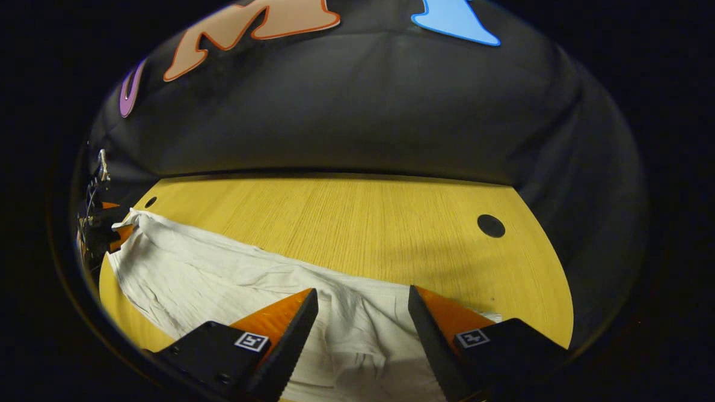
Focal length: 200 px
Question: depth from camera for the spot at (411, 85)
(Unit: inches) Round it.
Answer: 8 in.

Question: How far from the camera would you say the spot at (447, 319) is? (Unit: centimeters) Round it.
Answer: 8 cm.

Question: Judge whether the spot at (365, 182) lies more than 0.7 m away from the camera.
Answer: No.

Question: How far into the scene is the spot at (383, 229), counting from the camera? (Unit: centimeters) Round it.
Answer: 25 cm.

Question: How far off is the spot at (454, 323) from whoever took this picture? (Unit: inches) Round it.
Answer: 3 in.

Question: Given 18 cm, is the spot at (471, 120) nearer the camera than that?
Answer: No.

